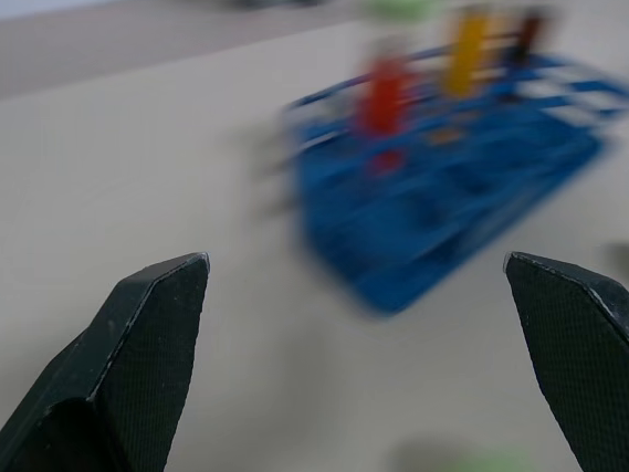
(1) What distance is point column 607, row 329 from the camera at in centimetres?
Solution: 6.7
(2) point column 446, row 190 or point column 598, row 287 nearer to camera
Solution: point column 598, row 287
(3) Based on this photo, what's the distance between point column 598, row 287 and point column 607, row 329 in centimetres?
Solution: 0.8
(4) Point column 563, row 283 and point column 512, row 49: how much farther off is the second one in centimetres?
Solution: 21.2
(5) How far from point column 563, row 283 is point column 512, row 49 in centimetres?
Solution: 26.6
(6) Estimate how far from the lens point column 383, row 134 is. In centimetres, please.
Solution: 23.6
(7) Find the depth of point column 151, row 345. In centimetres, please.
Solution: 7.1
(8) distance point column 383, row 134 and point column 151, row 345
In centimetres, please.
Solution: 19.1
